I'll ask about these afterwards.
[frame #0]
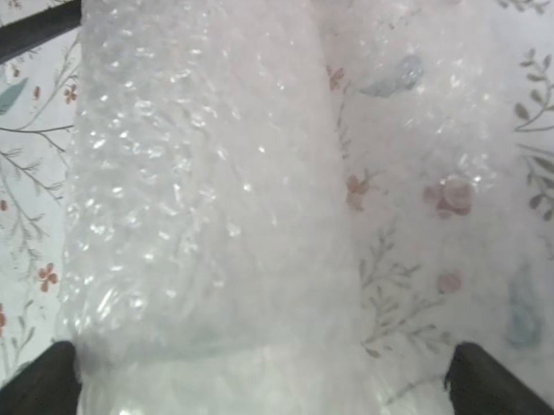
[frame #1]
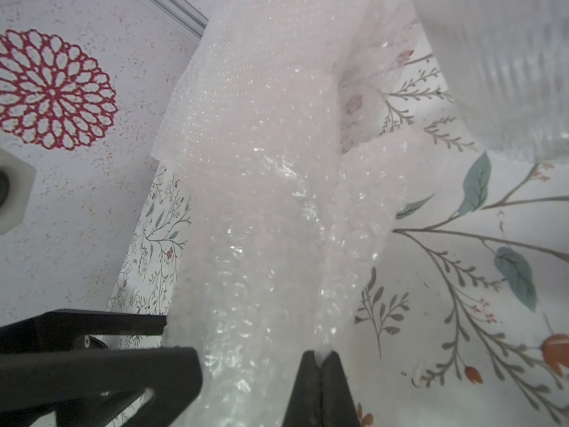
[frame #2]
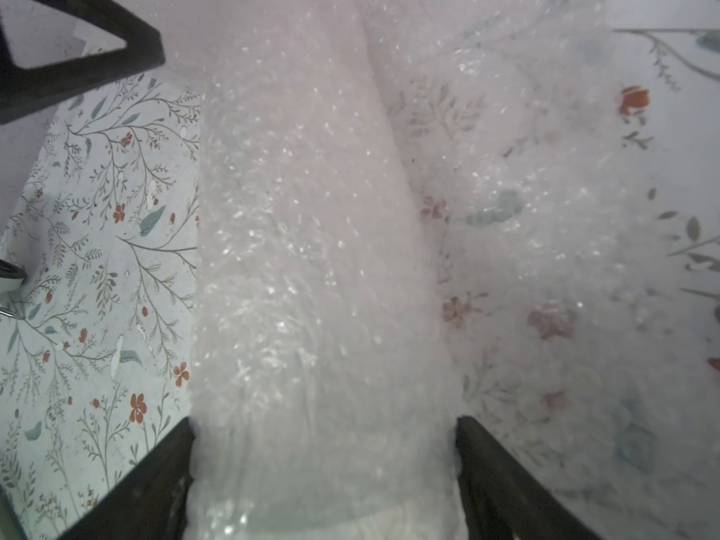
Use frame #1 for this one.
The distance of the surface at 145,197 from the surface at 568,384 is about 0.653 metres.
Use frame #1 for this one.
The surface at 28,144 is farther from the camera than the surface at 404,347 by 0.381 metres.
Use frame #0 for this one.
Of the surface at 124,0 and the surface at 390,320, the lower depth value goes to the surface at 124,0.
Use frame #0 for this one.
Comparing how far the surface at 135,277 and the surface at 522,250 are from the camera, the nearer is the surface at 135,277.
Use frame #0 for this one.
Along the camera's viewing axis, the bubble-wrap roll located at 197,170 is 0.100 metres out.
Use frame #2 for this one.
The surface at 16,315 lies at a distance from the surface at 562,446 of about 0.460 metres.
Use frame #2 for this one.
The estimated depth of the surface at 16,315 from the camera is 0.277 metres.
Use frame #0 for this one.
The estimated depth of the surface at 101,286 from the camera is 0.096 metres.
